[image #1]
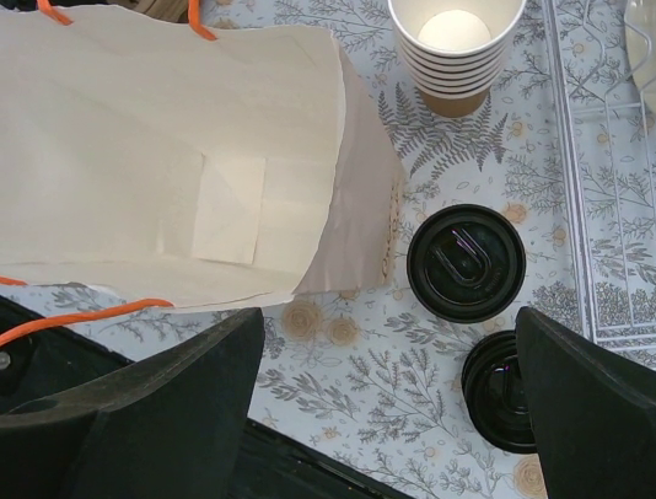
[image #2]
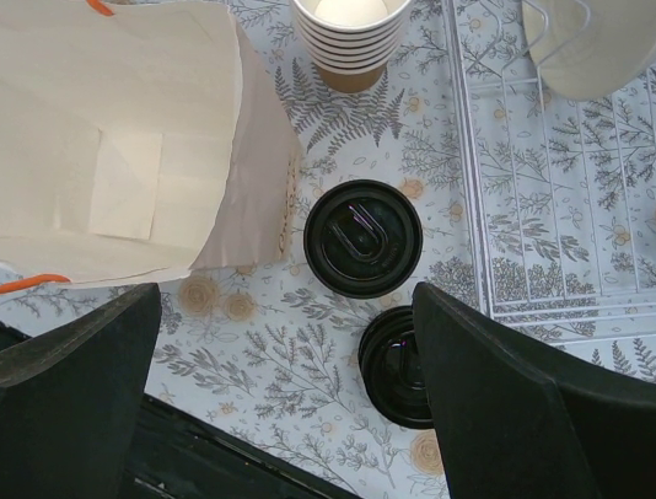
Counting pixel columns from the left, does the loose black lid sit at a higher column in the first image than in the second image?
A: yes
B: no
A: yes
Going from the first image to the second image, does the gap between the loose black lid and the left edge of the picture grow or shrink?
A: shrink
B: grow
A: shrink
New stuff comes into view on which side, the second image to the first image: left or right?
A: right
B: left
B: left
